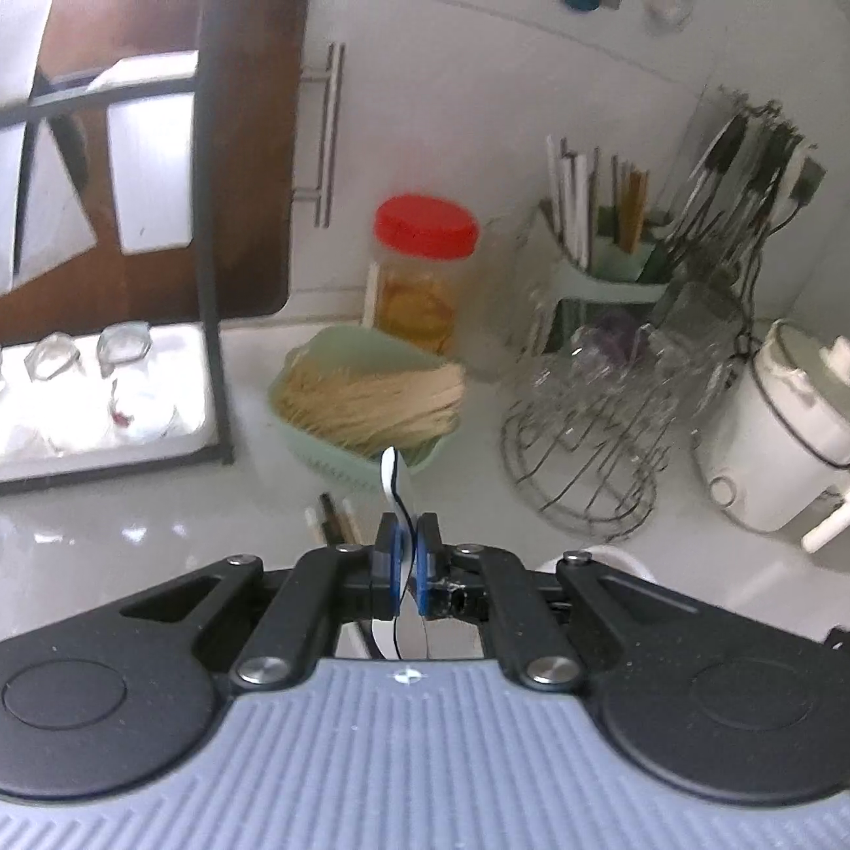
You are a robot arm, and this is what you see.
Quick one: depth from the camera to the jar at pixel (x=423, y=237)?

15.3 in.

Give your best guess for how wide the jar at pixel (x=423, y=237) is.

3.5 in.

